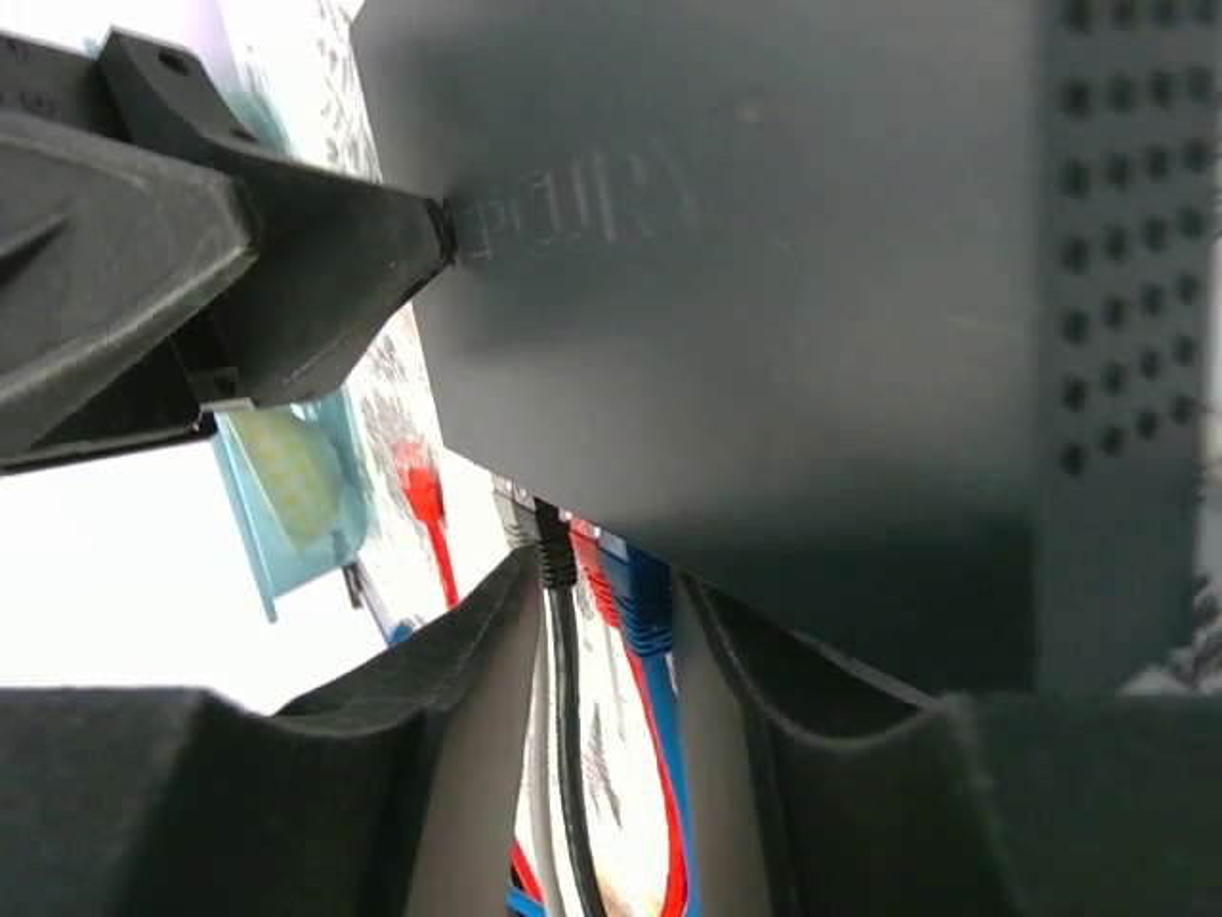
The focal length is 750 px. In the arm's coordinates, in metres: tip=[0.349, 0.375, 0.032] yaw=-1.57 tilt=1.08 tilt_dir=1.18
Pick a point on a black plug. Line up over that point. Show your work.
Black plug: at (556, 554)
Spot straight below the gripper: (608, 562)
Error right in the picture ~ -0.017 m
Error up in the picture ~ -0.008 m
Picture right, in the arm's axes = (cos(yaw), sin(yaw)) = (cos(-1.57), sin(-1.57)) = (0.001, -1.000)
Picture up, in the arm's axes = (-sin(yaw), cos(yaw)) = (1.000, 0.001)
Move = error right * picture right + error up * picture up = -0.017 * (0.001, -1.000) + (-0.008) * (1.000, 0.001) = (-0.008, 0.017) m
Target = tip + move = (0.349, 0.375) + (-0.008, 0.017) = (0.341, 0.392) m
Distance to move = sqrt((-0.008)**2 + 0.017**2) = 0.019 m
Lined up before the move (within 0.02 m)? 0.019 < 0.02, so yes
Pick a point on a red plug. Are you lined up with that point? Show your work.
Red plug: at (598, 574)
Spot straight below the gripper: (608, 562)
Error right in the picture ~ -0.004 m
Error up in the picture ~ -0.006 m
Picture right, in the arm's axes = (cos(yaw), sin(yaw)) = (cos(-1.57), sin(-1.57)) = (0.001, -1.000)
Picture up, in the arm's axes = (-sin(yaw), cos(yaw)) = (1.000, 0.001)
Move = error right * picture right + error up * picture up = -0.004 * (0.001, -1.000) + (-0.006) * (1.000, 0.001) = (-0.006, 0.004) m
Target = tip + move = (0.349, 0.375) + (-0.006, 0.004) = (0.343, 0.379) m
Distance to move = sqrt((-0.006)**2 + 0.004**2) = 0.007 m
Lined up (within 0.02 m)? 0.007 < 0.02, so yes
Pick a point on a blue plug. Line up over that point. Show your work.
Blue plug: at (640, 608)
Spot straight below the gripper: (608, 562)
Error right in the picture ~ 0.011 m
Error up in the picture ~ -0.004 m
Picture right, in the arm's axes = (cos(yaw), sin(yaw)) = (cos(-1.57), sin(-1.57)) = (0.001, -1.000)
Picture up, in the arm's axes = (-sin(yaw), cos(yaw)) = (1.000, 0.001)
Move = error right * picture right + error up * picture up = 0.011 * (0.001, -1.000) + (-0.004) * (1.000, 0.001) = (-0.004, -0.011) m
Target = tip + move = (0.349, 0.375) + (-0.004, -0.011) = (0.345, 0.364) m
Distance to move = sqrt((-0.004)**2 + (-0.011)**2) = 0.012 m
Lined up before the move (within 0.02 m)? 0.012 < 0.02, so yes
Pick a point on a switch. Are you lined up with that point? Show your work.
Switch: at (764, 287)
Spot straight below the gripper: (608, 562)
Error right in the picture ~ 0.050 m
Error up in the picture ~ 0.071 m
Picture right, in the arm's axes = (cos(yaw), sin(yaw)) = (cos(-1.57), sin(-1.57)) = (0.001, -1.000)
Picture up, in the arm's axes = (-sin(yaw), cos(yaw)) = (1.000, 0.001)
Move = error right * picture right + error up * picture up = 0.050 * (0.001, -1.000) + 0.071 * (1.000, 0.001) = (0.071, -0.050) m
Target = tip + move = (0.349, 0.375) + (0.071, -0.050) = (0.420, 0.325) m
Distance to move = sqrt(0.071**2 + (-0.050)**2) = 0.087 m
Lined up (within 0.02 m)? 0.087 >= 0.02, so no
